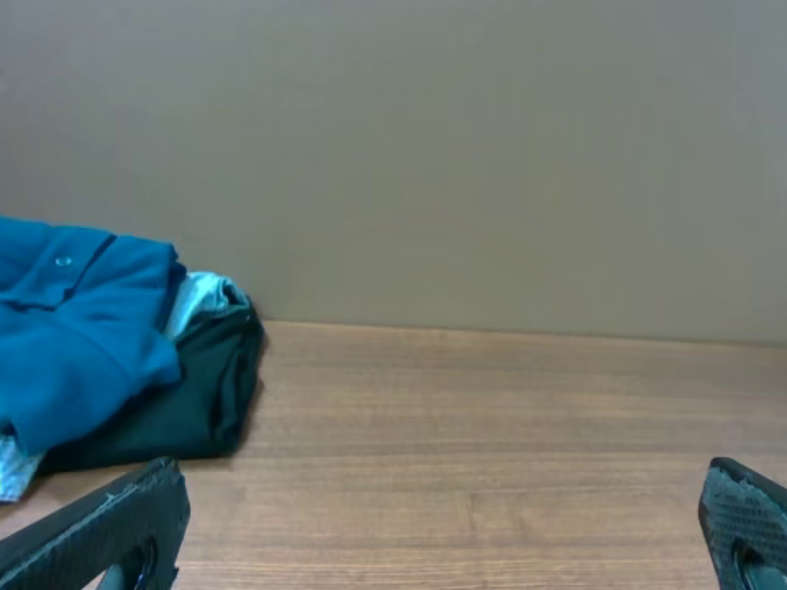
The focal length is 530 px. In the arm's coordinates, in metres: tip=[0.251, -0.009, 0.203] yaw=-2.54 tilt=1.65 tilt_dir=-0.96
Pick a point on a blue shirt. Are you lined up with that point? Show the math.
Blue shirt: pixel (36, 328)
Going straight down, the gripper lands: below the picture
Gap right in the picture: about -0.287 m
Gap up in the picture: about 0.275 m
Picture right, in the arm's axes = (cos(yaw), sin(yaw)) = (cos(-2.54), sin(-2.54)) = (-0.824, -0.566)
Picture up, in the arm's axes = (-sin(yaw), cos(yaw)) = (0.566, -0.824)
Move = gap right * picture right + gap up * picture up = -0.287 * (-0.824, -0.566) + 0.275 * (0.566, -0.824) = (0.392, -0.064) m
New position = tip + move = (0.251, -0.009) + (0.392, -0.064) = (0.643, -0.073) m
Distance to move = sqrt(0.392^2 + (-0.064)^2) = 0.397 m
Lined up (within 0.02 m)? 0.397 >= 0.02, so no
